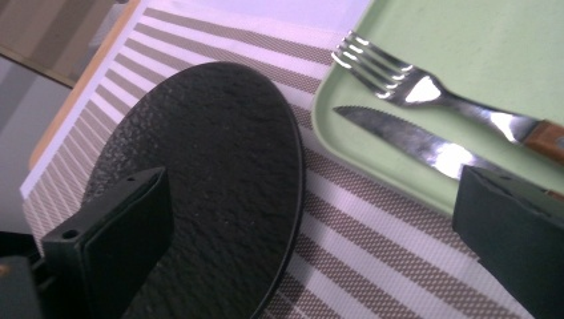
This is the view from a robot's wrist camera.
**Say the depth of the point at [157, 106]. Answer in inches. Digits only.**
9.6

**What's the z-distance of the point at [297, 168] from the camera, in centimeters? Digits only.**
15.7

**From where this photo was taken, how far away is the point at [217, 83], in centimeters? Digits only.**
21.7

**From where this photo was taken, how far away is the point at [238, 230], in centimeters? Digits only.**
17.5

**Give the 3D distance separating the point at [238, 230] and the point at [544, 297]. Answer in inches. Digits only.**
5.5

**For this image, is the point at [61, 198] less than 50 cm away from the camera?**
yep

